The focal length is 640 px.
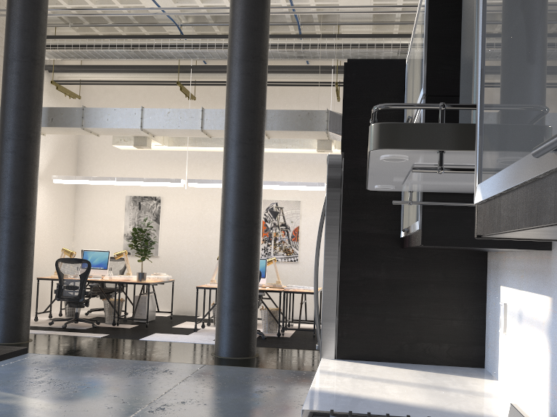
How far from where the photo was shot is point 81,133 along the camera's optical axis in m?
9.75

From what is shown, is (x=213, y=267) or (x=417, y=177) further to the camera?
(x=213, y=267)

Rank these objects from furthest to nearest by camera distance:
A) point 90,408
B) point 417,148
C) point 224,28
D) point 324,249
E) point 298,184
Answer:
point 224,28 > point 298,184 > point 90,408 > point 324,249 > point 417,148

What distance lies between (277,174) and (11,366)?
6.85 m

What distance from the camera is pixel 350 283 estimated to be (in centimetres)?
275

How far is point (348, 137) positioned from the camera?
110 inches

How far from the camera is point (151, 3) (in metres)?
10.4

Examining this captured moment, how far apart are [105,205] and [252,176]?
5.85m

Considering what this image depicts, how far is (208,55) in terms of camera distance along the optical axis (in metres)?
11.0

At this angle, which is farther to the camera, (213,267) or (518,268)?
(213,267)

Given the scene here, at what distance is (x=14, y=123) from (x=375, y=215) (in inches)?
277

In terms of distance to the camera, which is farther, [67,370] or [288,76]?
[288,76]

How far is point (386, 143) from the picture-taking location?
44.0 inches

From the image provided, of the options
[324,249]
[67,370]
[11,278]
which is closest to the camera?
[324,249]

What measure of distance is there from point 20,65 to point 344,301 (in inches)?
286

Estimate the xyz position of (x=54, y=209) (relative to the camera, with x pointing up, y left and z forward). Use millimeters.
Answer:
(-15, 4246, 12229)

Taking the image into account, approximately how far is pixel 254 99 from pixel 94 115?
2.61 m

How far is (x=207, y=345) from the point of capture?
884cm

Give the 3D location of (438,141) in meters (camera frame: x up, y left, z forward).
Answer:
(0.12, -0.28, 1.11)

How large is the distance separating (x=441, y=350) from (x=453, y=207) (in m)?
1.06

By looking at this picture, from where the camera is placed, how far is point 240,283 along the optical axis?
797 cm

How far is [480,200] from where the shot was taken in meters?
0.88

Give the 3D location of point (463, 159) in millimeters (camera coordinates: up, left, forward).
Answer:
(90, -344, 1199)
